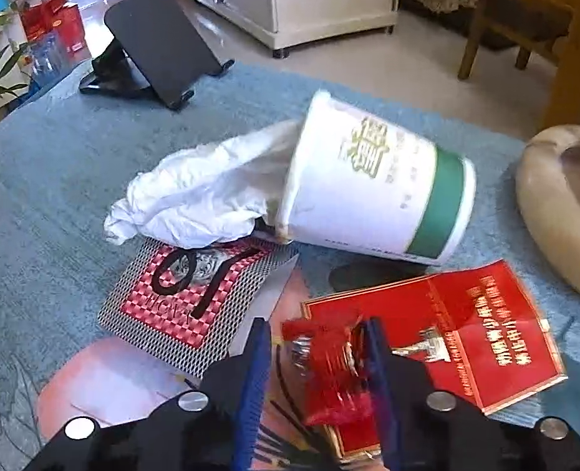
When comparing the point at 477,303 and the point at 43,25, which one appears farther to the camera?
the point at 43,25

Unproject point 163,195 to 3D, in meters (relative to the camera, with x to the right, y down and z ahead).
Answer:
(-0.048, -0.015, 0.140)

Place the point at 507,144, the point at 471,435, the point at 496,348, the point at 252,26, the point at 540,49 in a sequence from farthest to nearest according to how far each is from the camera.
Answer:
the point at 252,26 > the point at 540,49 > the point at 507,144 > the point at 496,348 > the point at 471,435

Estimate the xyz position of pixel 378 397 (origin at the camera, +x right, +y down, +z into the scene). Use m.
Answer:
(0.022, 0.042, 0.090)

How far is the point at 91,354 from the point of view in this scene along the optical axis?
6.03 inches

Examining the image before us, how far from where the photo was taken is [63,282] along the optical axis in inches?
7.02

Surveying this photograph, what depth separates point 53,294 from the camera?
174 millimetres

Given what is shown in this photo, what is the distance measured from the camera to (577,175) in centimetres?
18.5

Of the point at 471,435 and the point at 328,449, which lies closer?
the point at 471,435

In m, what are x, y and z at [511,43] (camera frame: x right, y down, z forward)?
(0.996, -0.880, 1.366)

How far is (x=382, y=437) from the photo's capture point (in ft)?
0.27

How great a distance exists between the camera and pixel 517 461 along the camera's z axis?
0.06 m

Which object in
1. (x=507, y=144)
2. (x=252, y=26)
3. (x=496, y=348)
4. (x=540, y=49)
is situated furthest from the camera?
(x=252, y=26)

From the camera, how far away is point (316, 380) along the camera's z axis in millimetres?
115

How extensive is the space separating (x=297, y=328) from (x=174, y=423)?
7.1cm

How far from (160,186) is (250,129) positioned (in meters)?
0.12

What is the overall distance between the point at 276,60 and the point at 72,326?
134.2 centimetres

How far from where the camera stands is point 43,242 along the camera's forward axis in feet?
0.65

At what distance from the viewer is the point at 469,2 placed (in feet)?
4.23

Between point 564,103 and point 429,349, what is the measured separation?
856 millimetres

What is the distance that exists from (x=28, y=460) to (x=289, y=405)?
12.4 cm

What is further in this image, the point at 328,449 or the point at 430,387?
the point at 328,449

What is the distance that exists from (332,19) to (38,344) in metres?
1.49
